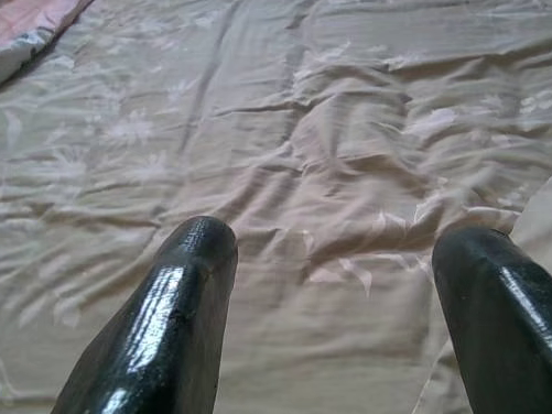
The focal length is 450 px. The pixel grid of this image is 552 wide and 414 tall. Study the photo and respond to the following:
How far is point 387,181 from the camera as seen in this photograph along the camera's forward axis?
484 millimetres

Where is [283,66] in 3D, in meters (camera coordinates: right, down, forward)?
(0.012, -0.222, 0.701)

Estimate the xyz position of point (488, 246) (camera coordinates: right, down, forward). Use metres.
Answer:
(0.040, 0.007, 0.080)

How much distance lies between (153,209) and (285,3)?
0.54m

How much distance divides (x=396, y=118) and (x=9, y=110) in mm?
634

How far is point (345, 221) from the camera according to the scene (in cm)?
45.4

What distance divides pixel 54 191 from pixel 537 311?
62.1 centimetres

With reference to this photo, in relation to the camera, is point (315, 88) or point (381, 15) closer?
point (315, 88)

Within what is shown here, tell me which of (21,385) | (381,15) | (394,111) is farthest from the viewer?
(381,15)

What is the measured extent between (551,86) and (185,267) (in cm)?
62.7

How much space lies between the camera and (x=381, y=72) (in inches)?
25.15

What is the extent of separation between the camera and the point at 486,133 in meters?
0.51

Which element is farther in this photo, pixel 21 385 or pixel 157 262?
pixel 21 385

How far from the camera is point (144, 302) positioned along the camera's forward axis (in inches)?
2.61

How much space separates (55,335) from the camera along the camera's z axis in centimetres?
42.8

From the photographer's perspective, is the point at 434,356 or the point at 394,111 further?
the point at 394,111

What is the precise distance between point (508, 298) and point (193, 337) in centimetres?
5.0

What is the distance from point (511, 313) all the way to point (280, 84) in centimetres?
63.5

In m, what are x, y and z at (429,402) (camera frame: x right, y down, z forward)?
(0.113, 0.145, 0.312)

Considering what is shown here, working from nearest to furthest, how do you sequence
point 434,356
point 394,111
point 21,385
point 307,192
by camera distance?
point 434,356, point 21,385, point 307,192, point 394,111

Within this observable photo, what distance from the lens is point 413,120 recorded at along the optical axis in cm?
55.5

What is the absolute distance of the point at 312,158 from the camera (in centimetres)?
53.8

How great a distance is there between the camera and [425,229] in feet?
1.40
